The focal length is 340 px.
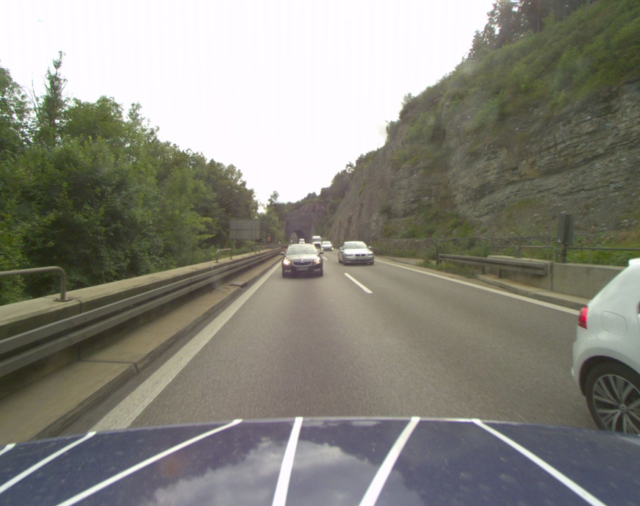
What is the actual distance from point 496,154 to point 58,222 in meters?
32.9

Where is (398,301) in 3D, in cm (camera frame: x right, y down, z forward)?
(203, 127, 930)

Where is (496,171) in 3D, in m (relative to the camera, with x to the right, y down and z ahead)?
(15.60, -7.26, 31.60)

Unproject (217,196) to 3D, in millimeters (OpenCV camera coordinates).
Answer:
(-13021, -7075, 42549)

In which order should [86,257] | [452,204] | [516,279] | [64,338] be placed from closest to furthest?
[64,338], [516,279], [86,257], [452,204]

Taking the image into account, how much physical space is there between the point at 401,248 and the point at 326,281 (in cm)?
1883

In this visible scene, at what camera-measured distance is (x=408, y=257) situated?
29734 millimetres

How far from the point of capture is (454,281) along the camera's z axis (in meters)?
13.5

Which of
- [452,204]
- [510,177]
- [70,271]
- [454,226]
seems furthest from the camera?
[452,204]

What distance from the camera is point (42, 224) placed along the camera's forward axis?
9.35m

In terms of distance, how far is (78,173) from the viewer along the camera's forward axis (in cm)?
1093

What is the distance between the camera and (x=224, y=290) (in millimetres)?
10591

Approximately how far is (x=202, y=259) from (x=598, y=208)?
2651 centimetres

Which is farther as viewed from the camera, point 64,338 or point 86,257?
point 86,257

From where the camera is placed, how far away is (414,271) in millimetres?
17569

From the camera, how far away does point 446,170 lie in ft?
138

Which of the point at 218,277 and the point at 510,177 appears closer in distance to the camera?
the point at 218,277

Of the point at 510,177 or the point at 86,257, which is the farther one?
the point at 510,177

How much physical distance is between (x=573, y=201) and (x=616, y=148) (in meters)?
4.00

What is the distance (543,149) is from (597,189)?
5463mm

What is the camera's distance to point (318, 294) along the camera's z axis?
1076 cm

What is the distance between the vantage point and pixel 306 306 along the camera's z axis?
8.83m

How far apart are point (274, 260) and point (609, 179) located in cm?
2290
